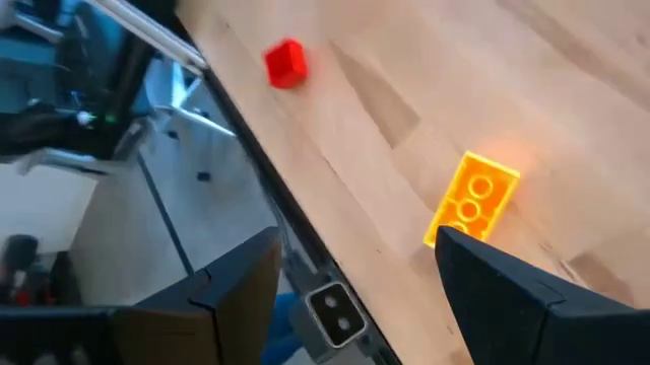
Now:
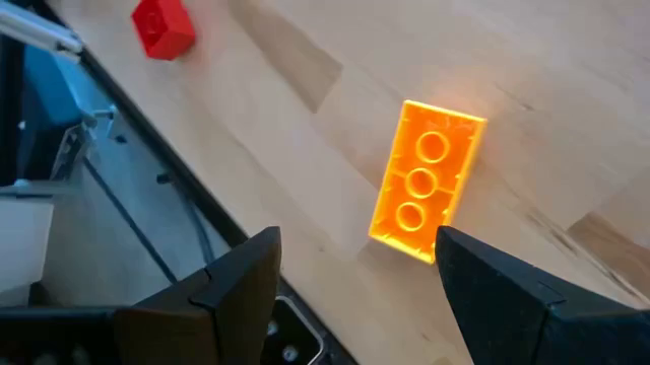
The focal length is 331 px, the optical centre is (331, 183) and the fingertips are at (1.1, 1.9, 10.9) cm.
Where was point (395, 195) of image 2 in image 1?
[447, 215]
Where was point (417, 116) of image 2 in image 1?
[473, 164]
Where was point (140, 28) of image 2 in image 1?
[270, 64]
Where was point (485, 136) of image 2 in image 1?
[518, 186]
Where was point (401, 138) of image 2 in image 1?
[459, 177]
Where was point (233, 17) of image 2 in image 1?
[341, 69]
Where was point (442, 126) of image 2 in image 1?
[489, 174]
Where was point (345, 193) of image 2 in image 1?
[405, 210]
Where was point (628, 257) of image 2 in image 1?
[611, 286]
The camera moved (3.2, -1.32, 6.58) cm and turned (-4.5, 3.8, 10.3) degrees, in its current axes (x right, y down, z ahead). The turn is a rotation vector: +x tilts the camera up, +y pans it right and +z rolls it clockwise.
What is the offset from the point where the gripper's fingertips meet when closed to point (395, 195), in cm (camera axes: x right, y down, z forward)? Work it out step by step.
Match in image 1: (447, 215)
Lens distortion: small
Corrected for the turn = (447, 215) rotated by (4.5, -3.8, -10.3) degrees = (424, 170)
Disparity in x = 424 − 395 = 29 px
Pixels from centre = 424 − 331 = 93 px
Depth = (focal length × move right − pixels from centre × move ahead) ÷ disparity = (331 × 3.2 − 93 × 6.58) ÷ 29 = (1059.2 − 611.94) ÷ 29 = 447.26 ÷ 29 = 15.4 cm
Right of the camera = (x − centre x) × depth ÷ focal length = (395 − 331) × 15.4 ÷ 331 = 3.0 cm
Down from the camera = (y − centre y) × depth ÷ focal length = (195 − 183) × 15.4 ÷ 331 = 0.6 cm
From the fingertips = (right, down, depth) − fingertips = (3.0, 0.6, 15.4) − (1.1, 1.9, 10.9) = (1.9, -1.3, 4.5) cm
Would closing now pinch that exact spot? no
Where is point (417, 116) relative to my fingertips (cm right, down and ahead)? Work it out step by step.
Match in image 1: (473, 164)
Lens distortion: small
Corrected for the turn = (473, 164) rotated by (4.5, -3.8, -10.3) degrees = (441, 116)
Disparity in x = 441 − 417 = 24 px
Pixels from centre = 441 − 331 = 110 px
Depth = (focal length × move right − pixels from centre × move ahead) ÷ disparity = (331 × 3.2 − 110 × 6.58) ÷ 24 = (1059.2 − 723.8) ÷ 24 = 335.4 ÷ 24 = 14.0 cm
Right of the camera = (x − centre x) × depth ÷ focal length = (417 − 331) × 14.0 ÷ 331 = 3.6 cm
Down from the camera = (y − centre y) × depth ÷ focal length = (116 − 183) × 14.0 ÷ 331 = -2.8 cm
From the fingertips = (right, down, depth) − fingertips = (3.6, -2.8, 14.0) − (1.1, 1.9, 10.9) = (2.5, -4.7, 3.1) cm
Would closing now pinch that exact spot? no
